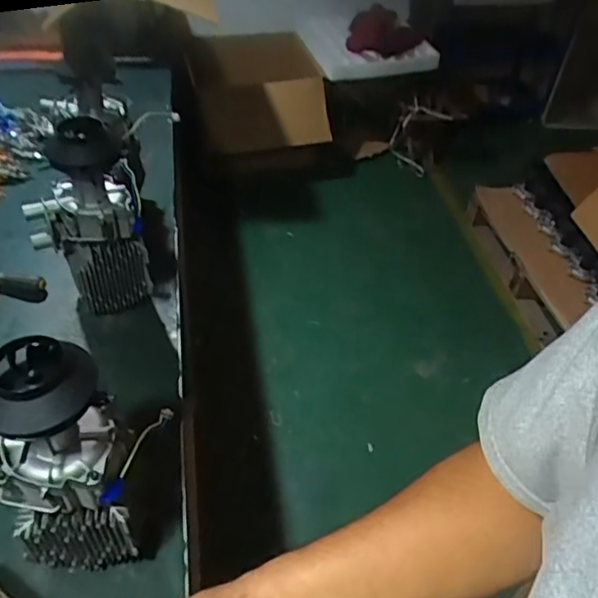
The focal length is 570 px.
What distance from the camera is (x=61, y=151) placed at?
2.710 feet

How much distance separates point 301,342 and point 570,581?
176.1cm

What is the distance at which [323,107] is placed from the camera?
2.740 metres

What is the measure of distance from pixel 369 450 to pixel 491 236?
1.141 m

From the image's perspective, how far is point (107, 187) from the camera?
93.5 centimetres

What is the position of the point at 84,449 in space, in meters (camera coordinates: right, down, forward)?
(-0.222, 0.155, 0.591)

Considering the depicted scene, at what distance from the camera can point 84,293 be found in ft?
3.224

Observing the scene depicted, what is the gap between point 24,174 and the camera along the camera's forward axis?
1.365m

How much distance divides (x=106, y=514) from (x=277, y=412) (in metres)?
1.132

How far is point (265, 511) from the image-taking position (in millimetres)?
1565

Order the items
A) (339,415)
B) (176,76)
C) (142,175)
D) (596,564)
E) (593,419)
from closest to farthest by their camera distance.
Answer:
1. (596,564)
2. (593,419)
3. (142,175)
4. (339,415)
5. (176,76)

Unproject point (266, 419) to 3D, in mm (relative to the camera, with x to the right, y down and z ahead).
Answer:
(-96, 357, 1702)

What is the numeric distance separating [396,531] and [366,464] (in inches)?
53.30

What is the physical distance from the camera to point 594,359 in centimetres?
27.1

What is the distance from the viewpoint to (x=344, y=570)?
0.382 metres

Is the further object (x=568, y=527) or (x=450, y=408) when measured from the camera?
(x=450, y=408)

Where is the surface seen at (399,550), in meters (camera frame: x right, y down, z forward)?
(0.068, 0.169, 0.386)

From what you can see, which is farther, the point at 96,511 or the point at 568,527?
the point at 96,511

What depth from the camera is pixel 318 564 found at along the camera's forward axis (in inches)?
15.24

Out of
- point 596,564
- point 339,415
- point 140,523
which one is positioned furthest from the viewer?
point 339,415

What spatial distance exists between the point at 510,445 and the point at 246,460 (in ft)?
4.383

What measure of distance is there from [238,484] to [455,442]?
0.703m
